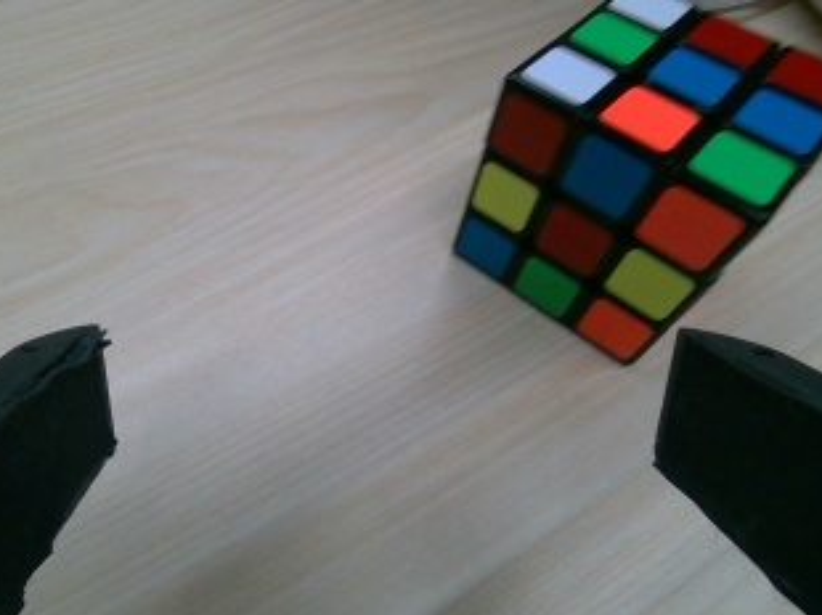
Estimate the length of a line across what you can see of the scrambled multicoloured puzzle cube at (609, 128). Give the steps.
Real size ≈ 5.4 cm
Opposite edges: (523, 65), (754, 234)
Apparent size = √((754 - 523)² + (234 - 65)²) = 286 px
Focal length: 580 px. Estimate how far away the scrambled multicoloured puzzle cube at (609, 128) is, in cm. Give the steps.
Distance from the camera = focal length · real size / apparent size = 580 · 5.4 / 286 = 11.0 cm
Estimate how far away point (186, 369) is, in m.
0.14
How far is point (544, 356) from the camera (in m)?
0.15
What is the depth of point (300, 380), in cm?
14.3
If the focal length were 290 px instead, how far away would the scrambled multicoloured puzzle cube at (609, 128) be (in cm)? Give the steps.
Distance from the camera = focal length · real size / apparent size = 290 · 5.4 / 286 = 5.5 cm
